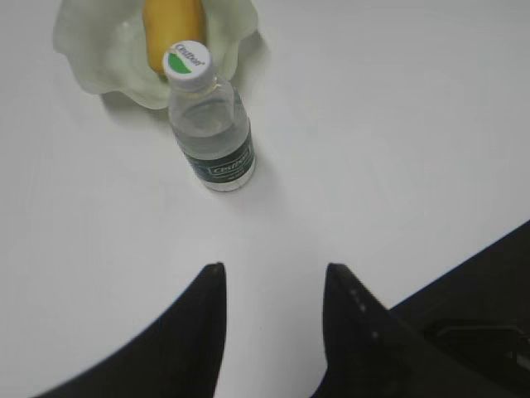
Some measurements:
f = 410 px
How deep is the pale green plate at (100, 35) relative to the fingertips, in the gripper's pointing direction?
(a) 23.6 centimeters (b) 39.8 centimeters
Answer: (b)
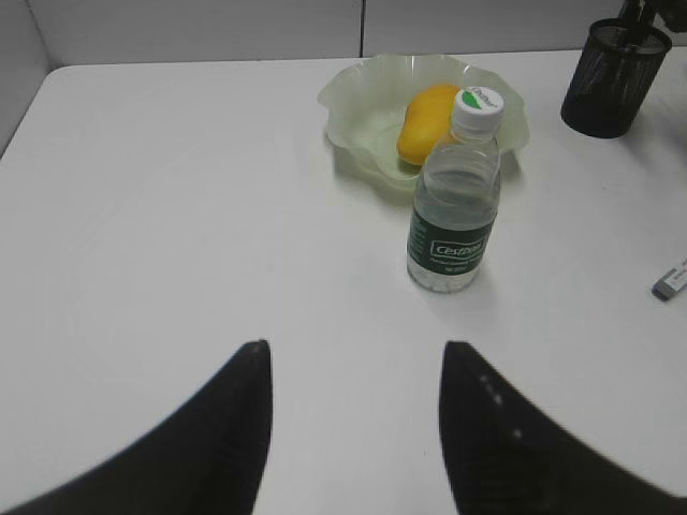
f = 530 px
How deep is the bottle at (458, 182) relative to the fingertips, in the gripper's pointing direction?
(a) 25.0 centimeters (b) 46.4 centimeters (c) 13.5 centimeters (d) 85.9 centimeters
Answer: (a)
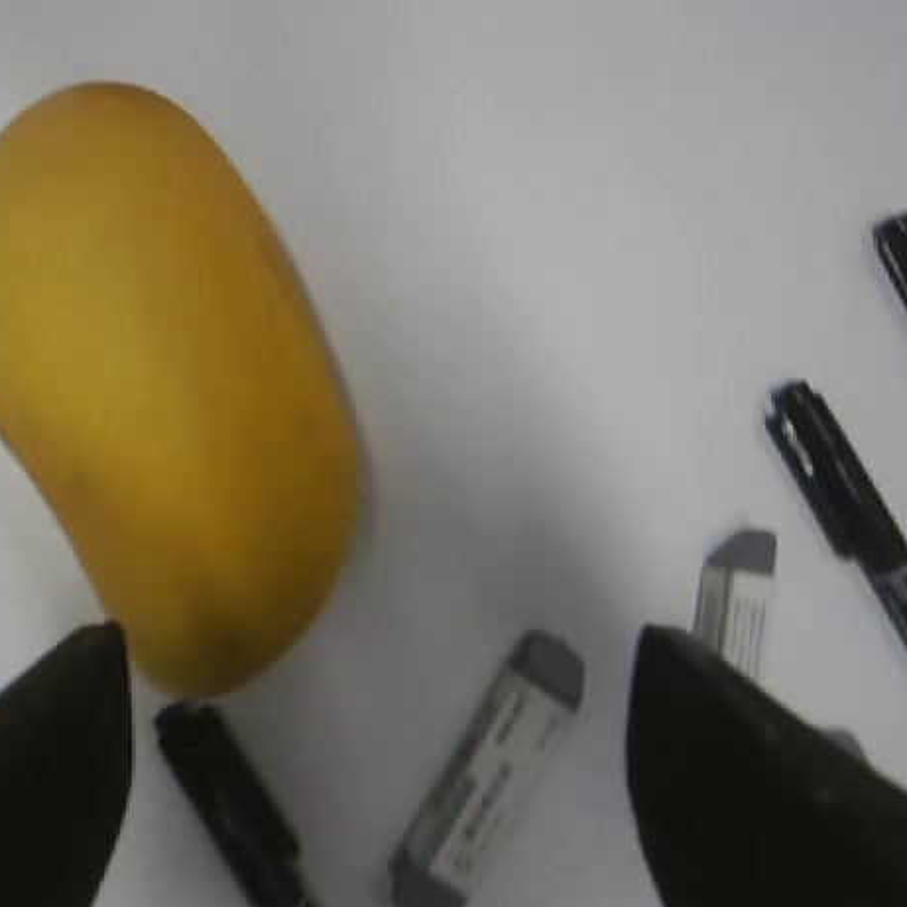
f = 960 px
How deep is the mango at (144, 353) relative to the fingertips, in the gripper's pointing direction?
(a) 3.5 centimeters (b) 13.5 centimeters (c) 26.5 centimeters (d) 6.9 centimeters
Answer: (d)
